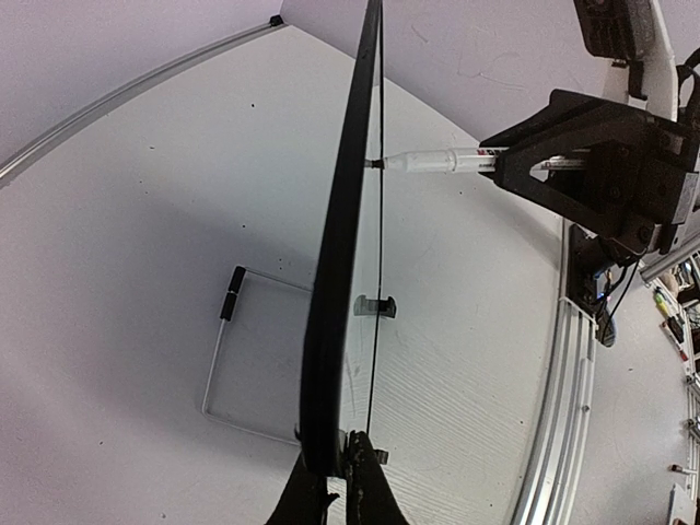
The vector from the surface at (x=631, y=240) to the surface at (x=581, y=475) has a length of 421 mm.
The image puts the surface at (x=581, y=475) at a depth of 370 mm.
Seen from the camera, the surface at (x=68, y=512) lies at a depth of 198 mm.
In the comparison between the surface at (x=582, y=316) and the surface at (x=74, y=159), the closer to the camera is the surface at (x=74, y=159).
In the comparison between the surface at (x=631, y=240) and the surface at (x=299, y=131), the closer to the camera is the surface at (x=631, y=240).
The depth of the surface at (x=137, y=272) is 330 mm.
